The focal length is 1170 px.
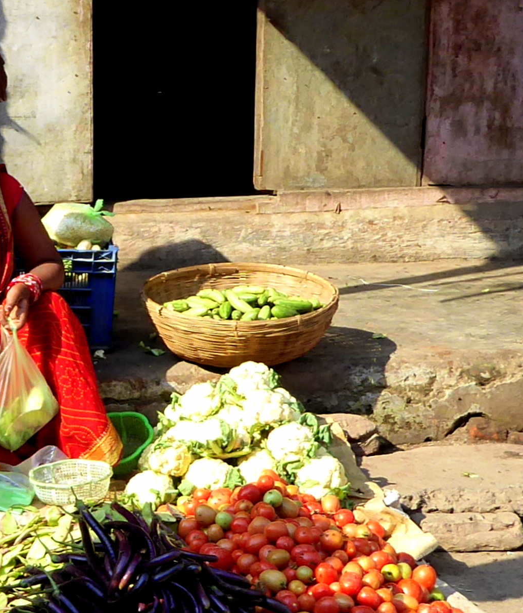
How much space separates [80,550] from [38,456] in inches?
34.8

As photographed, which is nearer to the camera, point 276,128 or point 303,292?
point 303,292

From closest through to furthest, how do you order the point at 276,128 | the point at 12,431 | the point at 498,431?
the point at 12,431 < the point at 498,431 < the point at 276,128

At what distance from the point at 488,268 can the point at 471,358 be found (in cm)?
175

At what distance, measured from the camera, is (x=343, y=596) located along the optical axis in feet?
12.1

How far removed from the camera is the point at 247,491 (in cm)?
426

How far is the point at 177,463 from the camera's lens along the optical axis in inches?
182

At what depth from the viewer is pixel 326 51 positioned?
6987 mm

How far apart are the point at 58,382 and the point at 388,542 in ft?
4.71

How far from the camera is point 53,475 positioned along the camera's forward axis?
4.32 m

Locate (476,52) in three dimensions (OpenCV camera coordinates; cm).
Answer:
(130, -154, 716)

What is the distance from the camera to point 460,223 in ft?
23.9

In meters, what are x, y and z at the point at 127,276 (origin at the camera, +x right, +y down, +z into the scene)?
(-0.76, -0.17, 6.62)

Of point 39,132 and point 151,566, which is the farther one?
point 39,132

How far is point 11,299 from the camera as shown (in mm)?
4546

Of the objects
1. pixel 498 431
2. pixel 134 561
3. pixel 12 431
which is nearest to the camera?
pixel 134 561

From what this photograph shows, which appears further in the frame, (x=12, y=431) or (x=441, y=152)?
(x=441, y=152)

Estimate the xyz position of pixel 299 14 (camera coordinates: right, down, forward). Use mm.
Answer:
(220, -1718, 6889)

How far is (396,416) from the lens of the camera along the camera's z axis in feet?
18.2

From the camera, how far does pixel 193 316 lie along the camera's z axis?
5.12 meters

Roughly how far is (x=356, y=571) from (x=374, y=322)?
92.4 inches

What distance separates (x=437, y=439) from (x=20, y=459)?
205 centimetres

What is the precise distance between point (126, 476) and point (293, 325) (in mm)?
959
